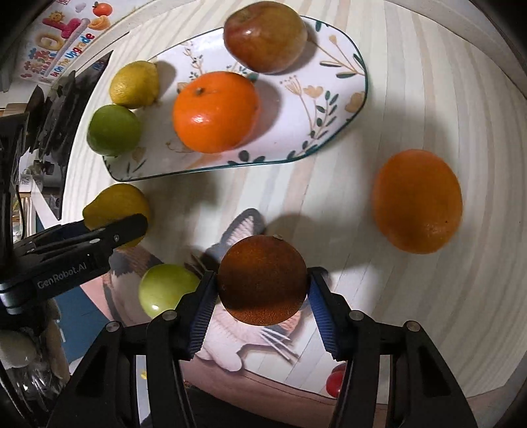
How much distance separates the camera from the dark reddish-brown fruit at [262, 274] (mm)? 101 mm.
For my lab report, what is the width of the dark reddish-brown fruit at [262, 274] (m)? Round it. 0.05 m.
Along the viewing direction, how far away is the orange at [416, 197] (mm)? 83 mm.
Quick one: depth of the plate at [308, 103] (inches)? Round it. 5 in.
